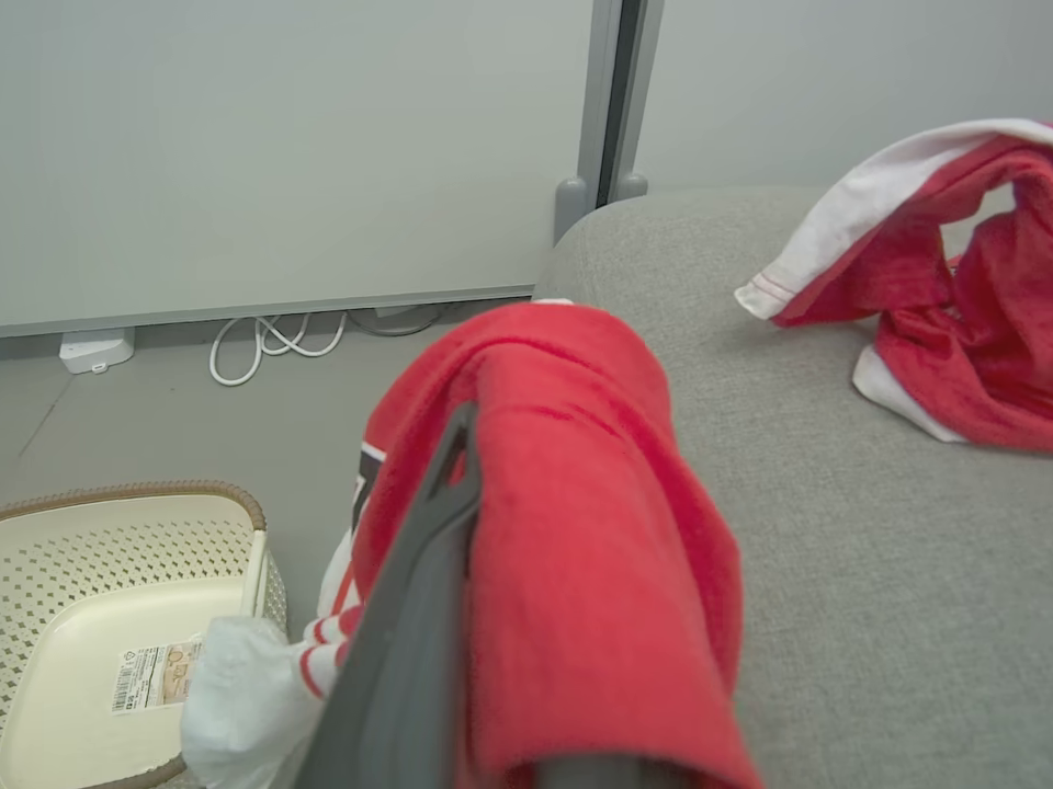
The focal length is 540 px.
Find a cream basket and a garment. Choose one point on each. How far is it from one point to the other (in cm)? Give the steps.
Cream basket: at (88, 576), depth ≈ 50.9 cm
Garment: at (1038, 352), depth ≈ 19.4 cm
Difference in the image plane ≈ 63.6 cm
Depth difference = 50.9 - 19.4 = 31.5 cm
Straight-line distance = sqrt(difference in the image plane^2 + depth difference^2) = sqrt(63.6^2 + 31.5^2) = 71.0 cm
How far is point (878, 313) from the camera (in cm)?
28.1
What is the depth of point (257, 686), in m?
0.154
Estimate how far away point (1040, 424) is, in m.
0.208
